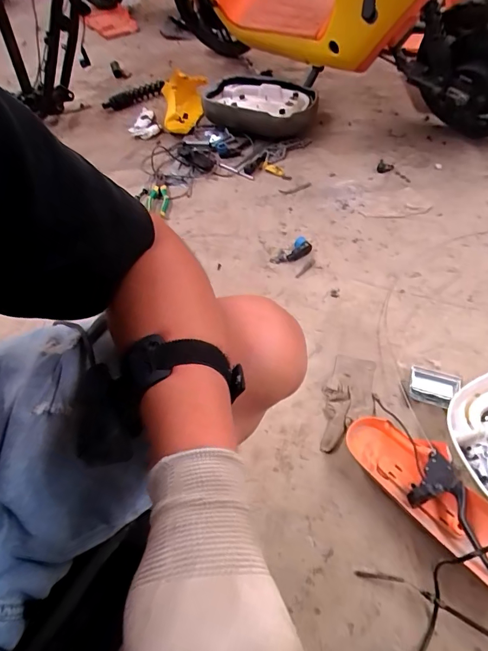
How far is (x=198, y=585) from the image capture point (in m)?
0.164

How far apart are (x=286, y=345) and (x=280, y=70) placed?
1.721 metres

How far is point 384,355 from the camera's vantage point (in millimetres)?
842

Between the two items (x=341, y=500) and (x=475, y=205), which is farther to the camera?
(x=475, y=205)

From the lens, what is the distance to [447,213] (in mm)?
1102

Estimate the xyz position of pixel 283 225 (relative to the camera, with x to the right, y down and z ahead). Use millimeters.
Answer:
(106, -267, 1085)

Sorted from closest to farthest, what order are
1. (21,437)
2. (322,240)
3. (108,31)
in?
(21,437), (322,240), (108,31)

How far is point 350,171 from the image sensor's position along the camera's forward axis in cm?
122.5

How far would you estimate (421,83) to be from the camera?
1.166 metres

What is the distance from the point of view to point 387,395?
0.780 m

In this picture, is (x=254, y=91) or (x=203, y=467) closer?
(x=203, y=467)

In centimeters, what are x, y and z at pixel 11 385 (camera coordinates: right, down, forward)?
(-21.5, 5.6, 37.7)

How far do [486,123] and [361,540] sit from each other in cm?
130.9

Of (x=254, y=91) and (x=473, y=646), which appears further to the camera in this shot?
(x=254, y=91)

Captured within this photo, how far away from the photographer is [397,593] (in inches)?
23.14

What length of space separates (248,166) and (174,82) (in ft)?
1.548

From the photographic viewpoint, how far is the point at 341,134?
135.8cm

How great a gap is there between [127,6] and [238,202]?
6.237 ft

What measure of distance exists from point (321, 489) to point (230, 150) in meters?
1.069

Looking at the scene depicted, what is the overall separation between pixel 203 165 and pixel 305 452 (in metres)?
0.937

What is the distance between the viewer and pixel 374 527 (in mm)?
643

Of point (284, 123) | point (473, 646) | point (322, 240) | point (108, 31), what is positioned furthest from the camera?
point (108, 31)

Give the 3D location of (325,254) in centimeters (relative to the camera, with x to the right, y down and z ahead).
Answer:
(20.7, -18.0, 103.4)
